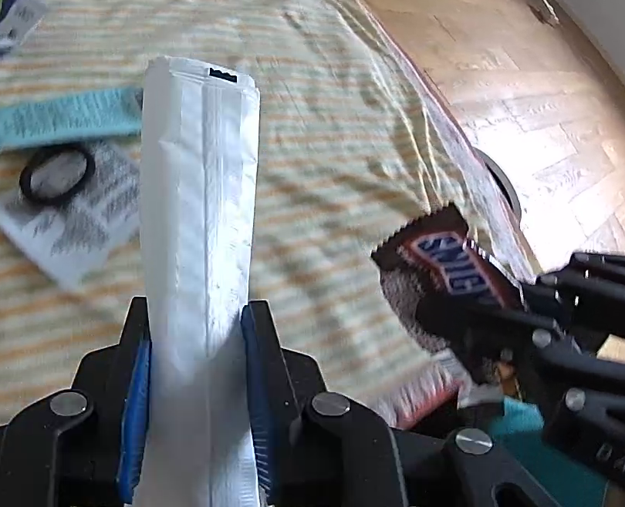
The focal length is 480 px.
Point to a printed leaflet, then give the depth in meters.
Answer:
(70, 224), 0.202 meters

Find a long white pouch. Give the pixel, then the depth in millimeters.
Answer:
(201, 201), 121 millimeters

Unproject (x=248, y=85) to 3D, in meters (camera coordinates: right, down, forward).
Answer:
(-0.021, -0.057, 0.153)

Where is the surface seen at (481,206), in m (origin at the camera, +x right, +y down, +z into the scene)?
(0.148, -0.036, 0.392)

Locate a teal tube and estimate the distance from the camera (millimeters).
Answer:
(62,120), 213 millimeters

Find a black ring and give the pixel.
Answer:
(56, 174)

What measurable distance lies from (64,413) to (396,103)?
0.386 meters

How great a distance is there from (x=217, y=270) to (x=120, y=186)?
134 millimetres

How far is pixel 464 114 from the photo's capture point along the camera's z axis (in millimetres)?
1097

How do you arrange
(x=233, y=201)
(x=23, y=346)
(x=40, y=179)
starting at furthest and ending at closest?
(x=40, y=179) > (x=23, y=346) > (x=233, y=201)

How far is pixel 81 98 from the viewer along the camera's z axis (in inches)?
8.91

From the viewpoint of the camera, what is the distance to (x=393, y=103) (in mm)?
387

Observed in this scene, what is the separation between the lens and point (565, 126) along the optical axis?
142.6 cm

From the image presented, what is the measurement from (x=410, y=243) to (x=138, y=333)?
0.362 ft

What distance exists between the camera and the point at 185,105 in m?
0.134

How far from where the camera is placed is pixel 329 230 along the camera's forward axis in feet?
0.938

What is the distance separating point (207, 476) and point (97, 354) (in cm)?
3.8

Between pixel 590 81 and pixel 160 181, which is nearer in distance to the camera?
pixel 160 181

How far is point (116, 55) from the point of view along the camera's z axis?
0.850ft

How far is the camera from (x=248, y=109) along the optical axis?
147 mm

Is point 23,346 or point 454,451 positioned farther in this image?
point 23,346
